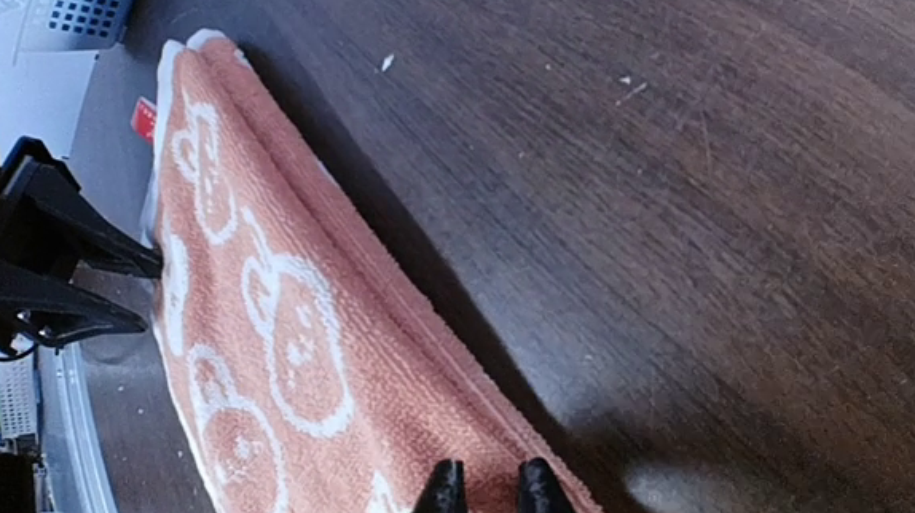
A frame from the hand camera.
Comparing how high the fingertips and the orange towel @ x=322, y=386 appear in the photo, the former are lower.
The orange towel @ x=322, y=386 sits 53 mm from the gripper's fingertips.
